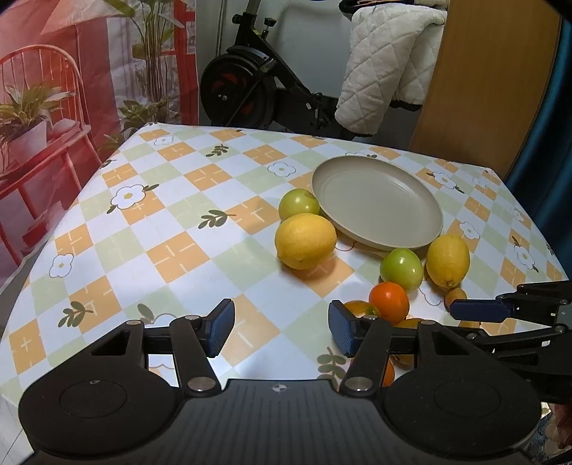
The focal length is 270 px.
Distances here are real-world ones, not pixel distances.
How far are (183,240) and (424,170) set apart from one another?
0.460 meters

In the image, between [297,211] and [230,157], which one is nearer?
[297,211]

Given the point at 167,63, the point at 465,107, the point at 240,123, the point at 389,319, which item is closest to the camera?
the point at 389,319

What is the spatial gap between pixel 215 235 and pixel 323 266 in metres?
0.130

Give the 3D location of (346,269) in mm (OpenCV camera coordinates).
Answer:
(75, 30, 292)

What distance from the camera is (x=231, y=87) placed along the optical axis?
1150mm

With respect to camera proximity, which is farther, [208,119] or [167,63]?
[208,119]

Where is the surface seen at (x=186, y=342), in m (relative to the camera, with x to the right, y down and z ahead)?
(-0.032, 0.035, 0.084)

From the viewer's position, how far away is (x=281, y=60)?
99.4cm

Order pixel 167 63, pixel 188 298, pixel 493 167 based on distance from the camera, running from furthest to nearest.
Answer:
1. pixel 167 63
2. pixel 493 167
3. pixel 188 298

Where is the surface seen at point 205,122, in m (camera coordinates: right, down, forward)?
(-0.439, -0.706, 1.422)

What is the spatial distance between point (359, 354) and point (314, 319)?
6.99 inches

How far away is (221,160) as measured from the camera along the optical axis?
0.420 meters

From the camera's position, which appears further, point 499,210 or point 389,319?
point 499,210

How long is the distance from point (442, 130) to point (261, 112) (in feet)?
2.842

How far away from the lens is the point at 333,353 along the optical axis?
227mm

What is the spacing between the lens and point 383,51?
619 mm

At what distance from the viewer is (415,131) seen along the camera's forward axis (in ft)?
2.133

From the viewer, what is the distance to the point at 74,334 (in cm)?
20.3

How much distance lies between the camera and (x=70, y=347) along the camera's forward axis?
193mm

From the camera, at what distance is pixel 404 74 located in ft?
2.200

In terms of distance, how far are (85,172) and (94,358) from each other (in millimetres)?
928

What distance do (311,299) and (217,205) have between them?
17.6 centimetres
